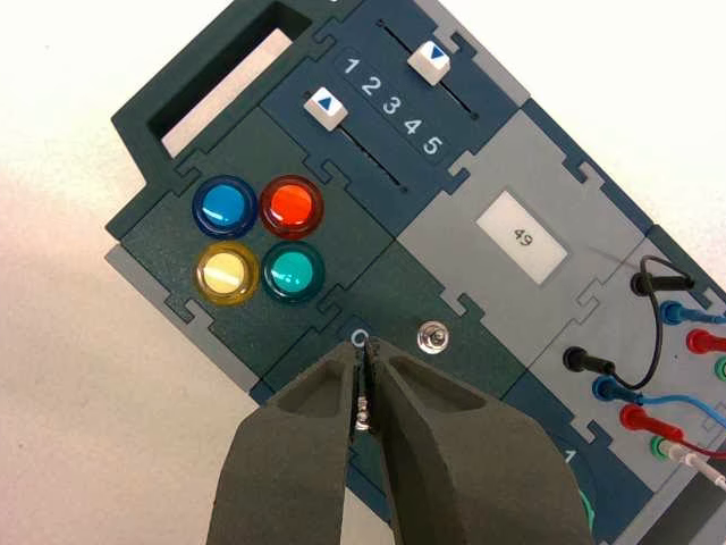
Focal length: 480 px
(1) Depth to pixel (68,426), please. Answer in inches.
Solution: 12.5 in
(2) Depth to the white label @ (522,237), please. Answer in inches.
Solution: 10.7 in
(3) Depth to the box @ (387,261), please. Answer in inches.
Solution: 10.3 in
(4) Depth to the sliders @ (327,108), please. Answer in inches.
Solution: 9.6 in
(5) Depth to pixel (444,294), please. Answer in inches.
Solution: 10.5 in
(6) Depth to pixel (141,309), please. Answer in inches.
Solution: 12.9 in
